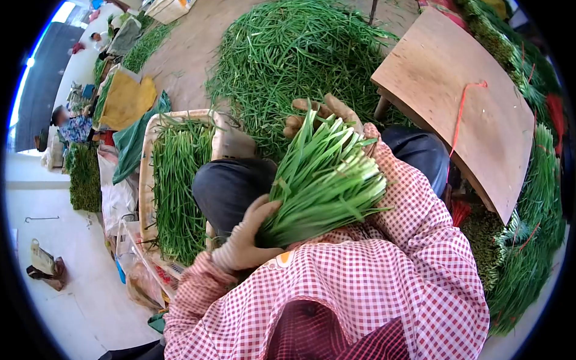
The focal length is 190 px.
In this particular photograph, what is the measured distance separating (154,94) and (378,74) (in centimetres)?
161.3

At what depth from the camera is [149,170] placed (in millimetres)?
702

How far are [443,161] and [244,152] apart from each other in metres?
0.718

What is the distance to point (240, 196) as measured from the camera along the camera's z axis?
43.3 cm

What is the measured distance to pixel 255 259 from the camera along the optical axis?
28.9 centimetres

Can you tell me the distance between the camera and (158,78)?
1.142m

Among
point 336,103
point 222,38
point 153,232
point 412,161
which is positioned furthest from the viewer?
point 222,38

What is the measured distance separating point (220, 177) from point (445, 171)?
506 mm

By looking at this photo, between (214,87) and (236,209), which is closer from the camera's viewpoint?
(236,209)

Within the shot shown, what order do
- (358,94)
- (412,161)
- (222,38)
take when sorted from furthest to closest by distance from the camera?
(222,38) > (358,94) > (412,161)

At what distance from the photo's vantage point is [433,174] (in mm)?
288

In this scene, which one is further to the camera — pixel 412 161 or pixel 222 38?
pixel 222 38

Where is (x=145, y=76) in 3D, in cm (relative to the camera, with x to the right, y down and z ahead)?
(-141.2, -101.6, 121.8)

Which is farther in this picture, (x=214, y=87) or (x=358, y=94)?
(x=214, y=87)

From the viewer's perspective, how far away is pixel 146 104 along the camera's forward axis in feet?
3.757

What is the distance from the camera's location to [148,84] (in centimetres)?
116.3

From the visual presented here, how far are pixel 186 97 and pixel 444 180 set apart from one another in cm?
137.8

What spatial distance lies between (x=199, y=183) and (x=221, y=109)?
0.694 metres

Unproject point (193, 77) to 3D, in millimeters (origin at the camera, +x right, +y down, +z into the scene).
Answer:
(-646, -690, 1010)

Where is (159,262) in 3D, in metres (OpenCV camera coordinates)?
(-0.591, 0.379, 0.642)

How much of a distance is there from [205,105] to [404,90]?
1015 mm

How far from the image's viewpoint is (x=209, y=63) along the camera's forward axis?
0.979 m

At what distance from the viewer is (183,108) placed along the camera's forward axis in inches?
40.56
